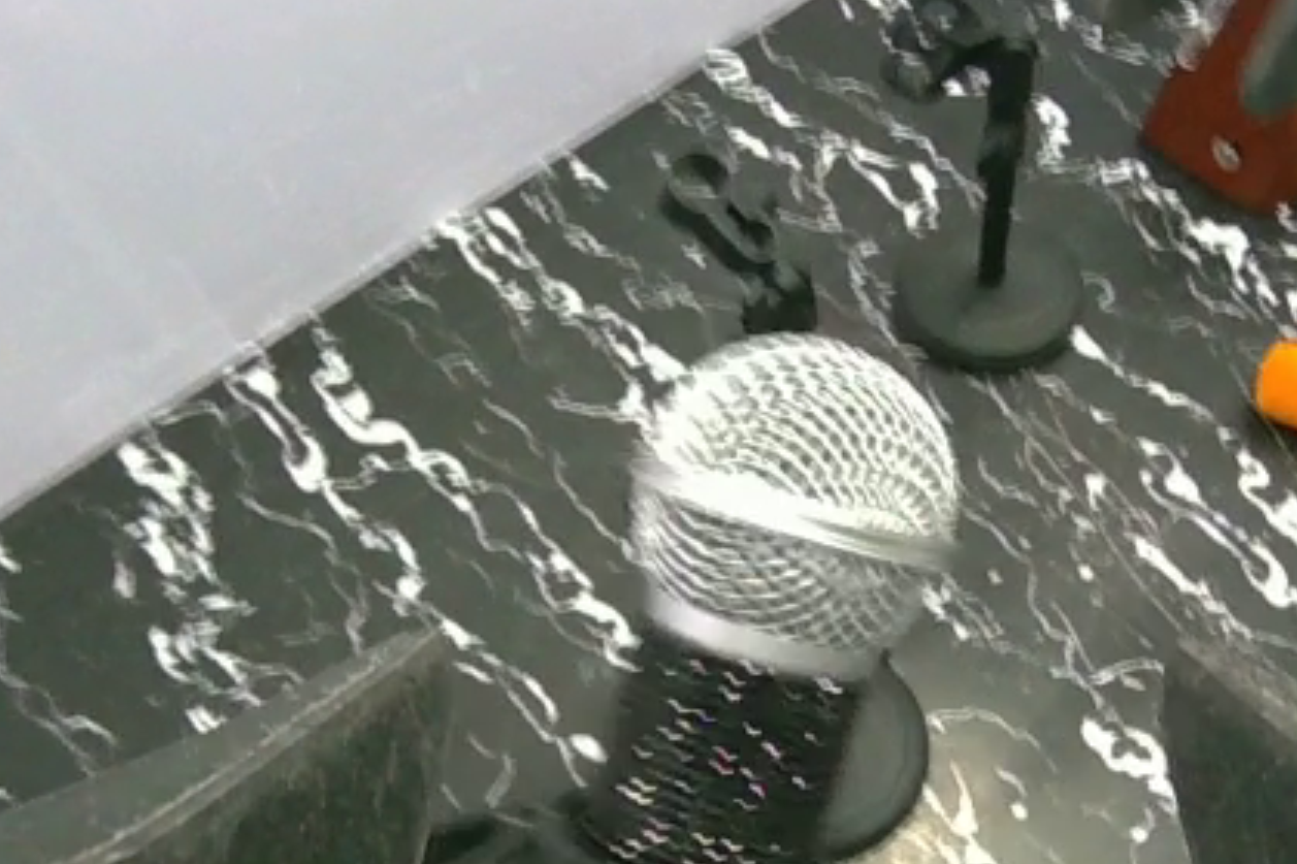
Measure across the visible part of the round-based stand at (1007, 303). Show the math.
True span ≈ 11.0 cm
Endpoints: (895, 308), (1081, 300)
Span in pixels = √((1081 - 895)² + (308 - 300)²) = 186 px
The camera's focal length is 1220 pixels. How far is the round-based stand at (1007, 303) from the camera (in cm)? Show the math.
Distance = focal length · true span / span in pixels = 1220 · 11.0 / 186 = 72.2 cm
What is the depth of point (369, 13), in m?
0.65
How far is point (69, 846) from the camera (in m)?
0.08
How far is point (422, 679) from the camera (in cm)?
14.2
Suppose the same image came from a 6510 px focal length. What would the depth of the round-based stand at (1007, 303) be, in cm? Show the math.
Distance = focal length · true span / span in pixels = 6510 · 11.0 / 186 = 385.0 cm
